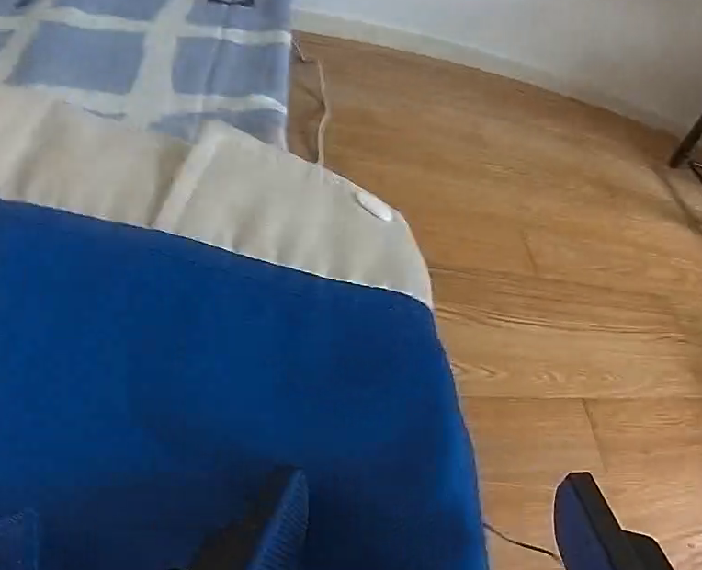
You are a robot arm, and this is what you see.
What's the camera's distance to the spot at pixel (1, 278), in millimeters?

The depth is 133 millimeters.

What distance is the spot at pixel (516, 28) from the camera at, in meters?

I'd say 1.32 meters.

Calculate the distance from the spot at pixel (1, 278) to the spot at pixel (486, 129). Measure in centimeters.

approx 117 centimeters

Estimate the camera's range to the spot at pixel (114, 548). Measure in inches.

That's 4 inches.

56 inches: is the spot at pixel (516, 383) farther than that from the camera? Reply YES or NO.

NO

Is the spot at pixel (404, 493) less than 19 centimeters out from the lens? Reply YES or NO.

YES

